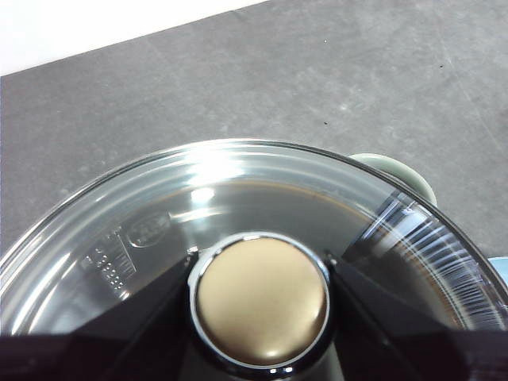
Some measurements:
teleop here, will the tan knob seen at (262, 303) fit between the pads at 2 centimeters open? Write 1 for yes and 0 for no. 0
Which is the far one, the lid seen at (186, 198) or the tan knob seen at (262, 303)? The lid
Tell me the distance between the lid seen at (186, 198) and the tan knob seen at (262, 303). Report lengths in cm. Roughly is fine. 9 centimeters
